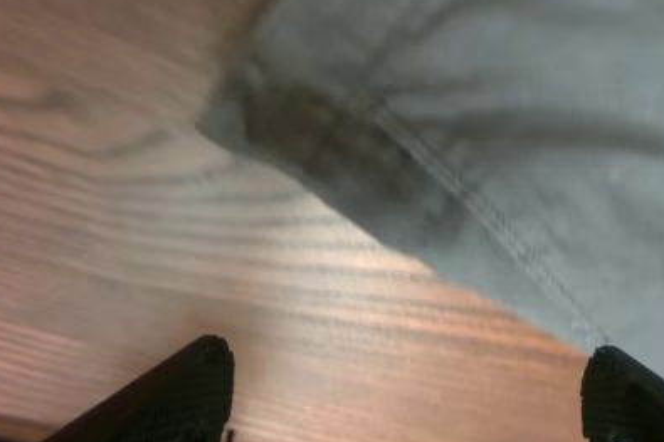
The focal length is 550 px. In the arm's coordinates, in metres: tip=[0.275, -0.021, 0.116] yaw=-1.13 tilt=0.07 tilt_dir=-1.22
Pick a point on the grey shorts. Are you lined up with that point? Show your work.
Grey shorts: pixel (590, 71)
Going straight down, the gripper lands at: (387, 112)
Error right in the picture ~ 0.076 m
Error up in the picture ~ 0.016 m
Picture right, in the arm's axes = (cos(yaw), sin(yaw)) = (cos(-1.13), sin(-1.13)) = (0.427, -0.904)
Picture up, in the arm's axes = (-sin(yaw), cos(yaw)) = (0.904, 0.427)
Move = error right * picture right + error up * picture up = 0.076 * (0.427, -0.904) + 0.016 * (0.904, 0.427) = (0.047, -0.062) m
New position = tip + move = (0.275, -0.021) + (0.047, -0.062) = (0.322, -0.083) m
Distance to move = sqrt(0.047**2 + (-0.062)**2) = 0.078 m
Lined up (within 0.02 m)? 0.078 >= 0.02, so no
